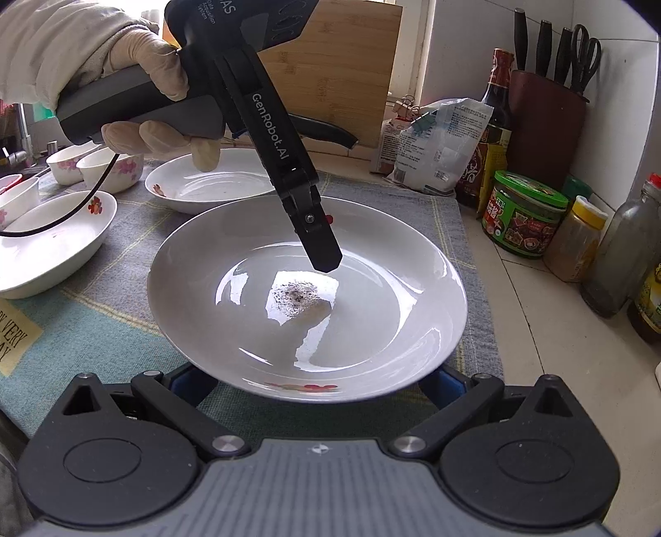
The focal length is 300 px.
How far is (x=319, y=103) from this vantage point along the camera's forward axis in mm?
387

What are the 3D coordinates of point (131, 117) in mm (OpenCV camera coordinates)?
(-114, -99, 139)

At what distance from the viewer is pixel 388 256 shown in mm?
190

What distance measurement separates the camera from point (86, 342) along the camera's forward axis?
16.1cm

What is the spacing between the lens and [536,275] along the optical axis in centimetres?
28.2

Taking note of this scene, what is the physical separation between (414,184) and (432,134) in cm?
7.7

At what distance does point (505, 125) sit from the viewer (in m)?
0.317

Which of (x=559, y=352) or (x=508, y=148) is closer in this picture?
(x=559, y=352)

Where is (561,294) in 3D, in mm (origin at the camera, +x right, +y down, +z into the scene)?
(263, 13, 260)

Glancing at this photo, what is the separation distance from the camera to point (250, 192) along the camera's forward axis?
13.25 inches

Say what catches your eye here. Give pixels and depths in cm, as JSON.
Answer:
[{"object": "white plate", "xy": [306, 298], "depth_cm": 16.7}, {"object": "knife block", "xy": [545, 120], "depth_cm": 29.5}, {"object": "deep plate", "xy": [207, 186], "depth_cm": 34.5}]

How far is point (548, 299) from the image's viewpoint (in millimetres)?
251

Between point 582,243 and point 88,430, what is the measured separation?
1.341ft

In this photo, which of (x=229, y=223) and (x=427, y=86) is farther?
(x=427, y=86)

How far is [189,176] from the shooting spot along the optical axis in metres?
0.355

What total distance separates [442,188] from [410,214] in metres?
0.080

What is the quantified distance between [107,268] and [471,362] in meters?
0.296

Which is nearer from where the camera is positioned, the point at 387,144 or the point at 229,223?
the point at 229,223
